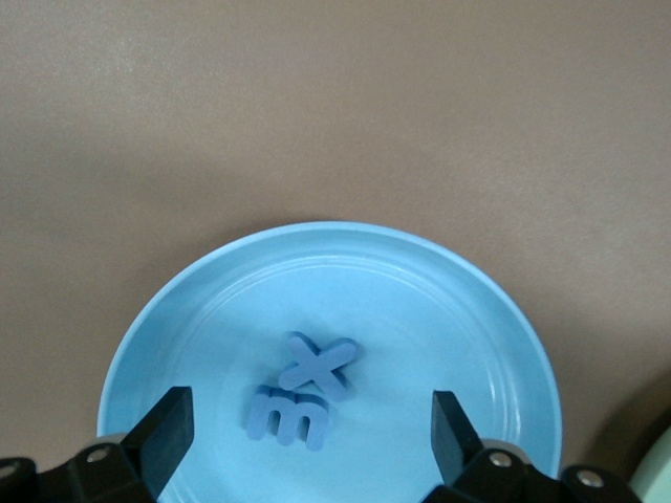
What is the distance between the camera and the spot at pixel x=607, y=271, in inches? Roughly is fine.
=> around 8 in
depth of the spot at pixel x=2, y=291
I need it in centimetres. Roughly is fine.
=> around 18 cm
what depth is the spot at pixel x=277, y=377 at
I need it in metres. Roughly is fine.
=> around 0.19 m
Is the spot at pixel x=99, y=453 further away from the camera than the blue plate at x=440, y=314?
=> no
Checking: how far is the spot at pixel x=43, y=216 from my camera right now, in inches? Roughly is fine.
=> around 7 in
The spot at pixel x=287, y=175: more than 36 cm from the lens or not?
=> no
